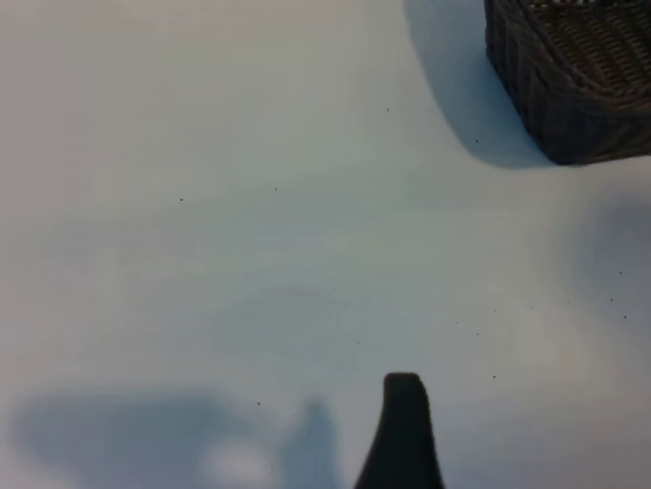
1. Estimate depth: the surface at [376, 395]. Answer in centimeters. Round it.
Roughly 25cm
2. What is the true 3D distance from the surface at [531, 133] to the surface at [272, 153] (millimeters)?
Roughly 160mm
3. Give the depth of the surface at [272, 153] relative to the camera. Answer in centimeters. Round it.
Roughly 32cm
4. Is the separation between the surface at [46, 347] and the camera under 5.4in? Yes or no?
No
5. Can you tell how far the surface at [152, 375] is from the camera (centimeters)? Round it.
Roughly 25cm
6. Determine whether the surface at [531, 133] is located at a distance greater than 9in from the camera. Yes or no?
Yes
